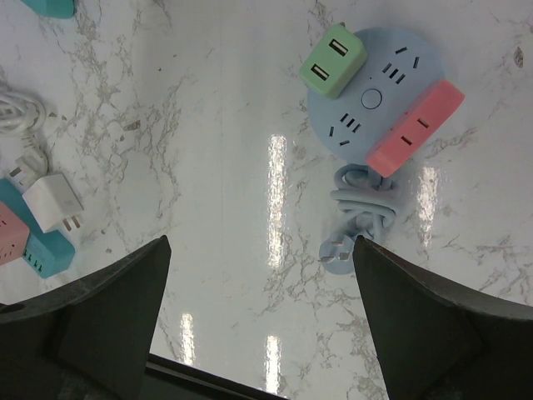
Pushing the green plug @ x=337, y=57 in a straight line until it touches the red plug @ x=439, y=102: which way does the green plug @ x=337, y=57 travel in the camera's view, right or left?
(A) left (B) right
(B) right
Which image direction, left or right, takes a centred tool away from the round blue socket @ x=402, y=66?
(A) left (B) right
(A) left
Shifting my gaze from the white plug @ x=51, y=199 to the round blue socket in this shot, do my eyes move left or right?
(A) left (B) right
(B) right
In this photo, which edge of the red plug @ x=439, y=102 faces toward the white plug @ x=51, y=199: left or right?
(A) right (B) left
(B) left
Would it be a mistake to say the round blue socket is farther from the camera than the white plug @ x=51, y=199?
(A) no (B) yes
(B) yes
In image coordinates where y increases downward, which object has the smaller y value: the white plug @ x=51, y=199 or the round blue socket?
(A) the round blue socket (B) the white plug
(A) the round blue socket
